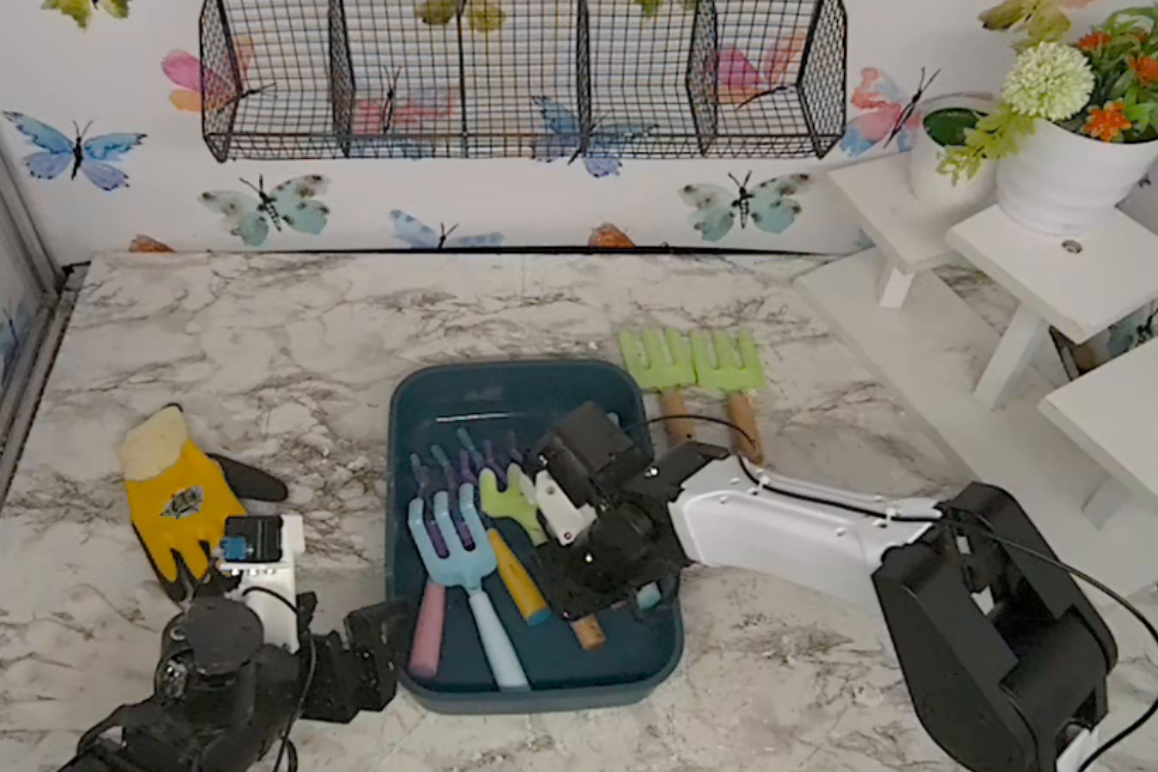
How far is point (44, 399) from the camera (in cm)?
112.8
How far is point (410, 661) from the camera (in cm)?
91.2
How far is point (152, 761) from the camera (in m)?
0.603
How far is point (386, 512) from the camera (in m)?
0.954
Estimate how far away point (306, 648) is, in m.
0.697
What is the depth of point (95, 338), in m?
1.186
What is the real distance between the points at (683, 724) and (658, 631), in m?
0.079
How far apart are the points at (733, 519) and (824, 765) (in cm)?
34.6
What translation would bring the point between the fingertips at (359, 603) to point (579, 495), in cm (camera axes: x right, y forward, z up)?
16.6, 0.2, 8.2
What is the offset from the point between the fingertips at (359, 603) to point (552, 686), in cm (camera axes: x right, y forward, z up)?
15.1, 10.2, -9.2
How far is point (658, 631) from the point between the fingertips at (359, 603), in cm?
28.1
